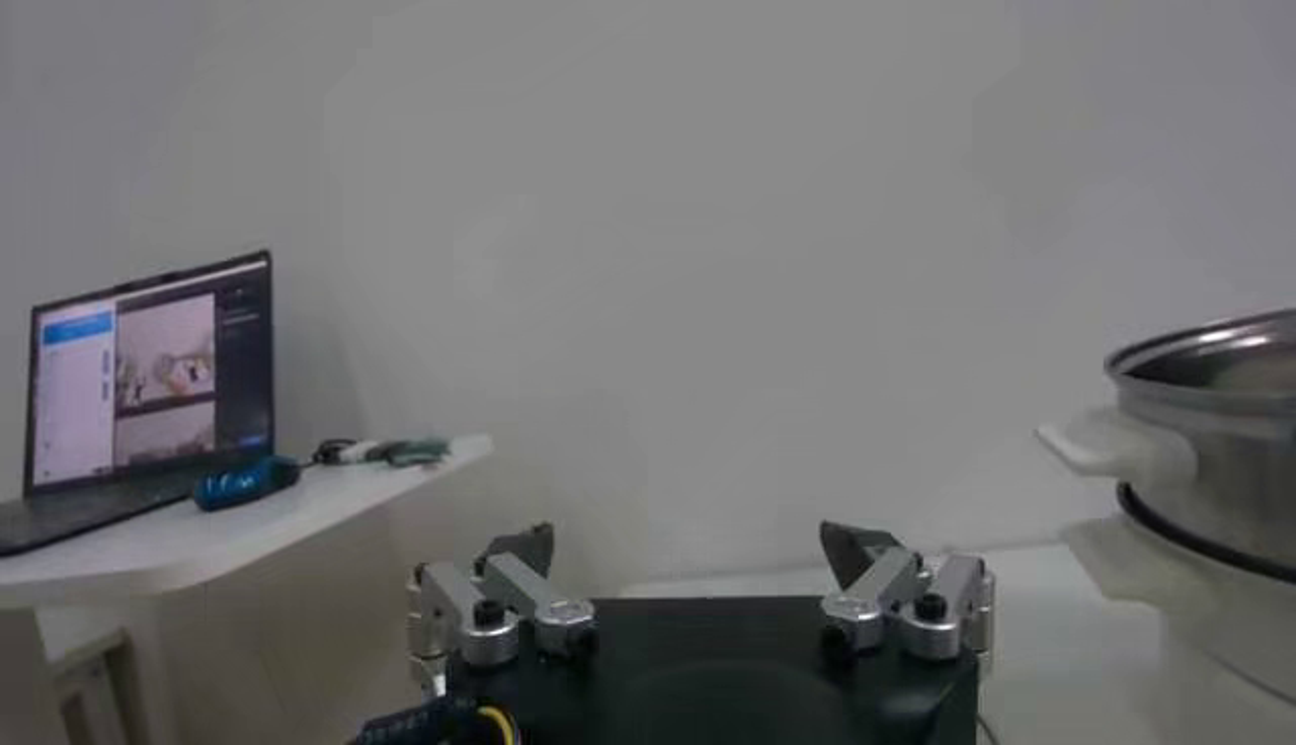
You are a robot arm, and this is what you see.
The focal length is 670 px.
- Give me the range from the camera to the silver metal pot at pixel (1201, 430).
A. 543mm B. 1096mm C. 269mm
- C
